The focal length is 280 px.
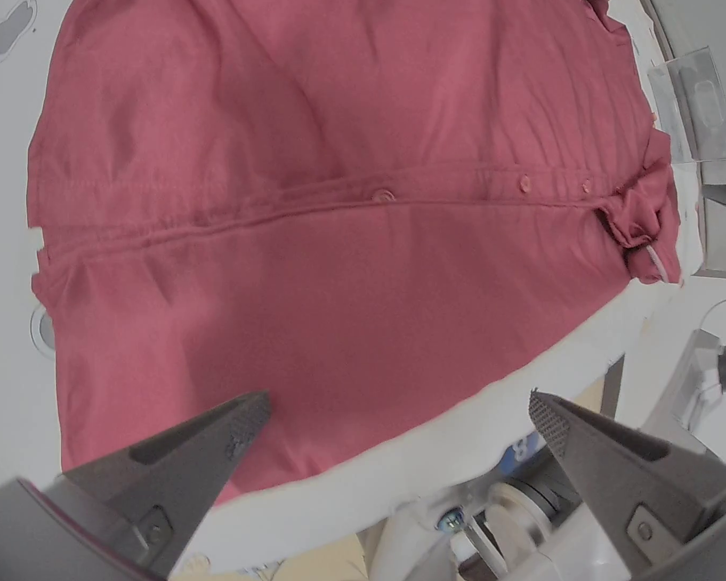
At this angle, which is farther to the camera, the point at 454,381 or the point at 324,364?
the point at 454,381

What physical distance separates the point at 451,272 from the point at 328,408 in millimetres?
82

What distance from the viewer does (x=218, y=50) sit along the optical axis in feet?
0.266

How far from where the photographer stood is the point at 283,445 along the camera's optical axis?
110 millimetres

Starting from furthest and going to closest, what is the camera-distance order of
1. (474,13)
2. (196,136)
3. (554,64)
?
(554,64) → (474,13) → (196,136)

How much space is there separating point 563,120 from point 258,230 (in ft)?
0.813

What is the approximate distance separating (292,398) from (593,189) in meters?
0.286

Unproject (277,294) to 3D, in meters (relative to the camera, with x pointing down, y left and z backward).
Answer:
(0.002, 0.032, -0.102)

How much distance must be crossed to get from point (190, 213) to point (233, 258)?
0.026 metres

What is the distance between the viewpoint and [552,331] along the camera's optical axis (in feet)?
0.515

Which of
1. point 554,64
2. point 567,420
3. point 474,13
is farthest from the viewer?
point 554,64

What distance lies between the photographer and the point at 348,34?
0.105 meters

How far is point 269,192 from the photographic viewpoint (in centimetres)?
10.5

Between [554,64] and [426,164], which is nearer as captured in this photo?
[426,164]

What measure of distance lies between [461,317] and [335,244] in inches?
2.79

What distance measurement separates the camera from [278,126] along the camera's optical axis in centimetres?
9.9

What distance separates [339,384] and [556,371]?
0.658 feet

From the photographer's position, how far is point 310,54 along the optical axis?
100 millimetres

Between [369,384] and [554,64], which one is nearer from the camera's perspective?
[369,384]

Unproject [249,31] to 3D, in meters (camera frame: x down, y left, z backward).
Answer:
(-0.109, 0.053, -0.085)

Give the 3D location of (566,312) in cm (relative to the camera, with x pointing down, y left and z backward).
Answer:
(1.9, -14.1, -16.3)

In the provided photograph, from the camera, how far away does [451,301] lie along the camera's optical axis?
128 millimetres

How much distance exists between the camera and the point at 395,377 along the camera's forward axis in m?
0.120
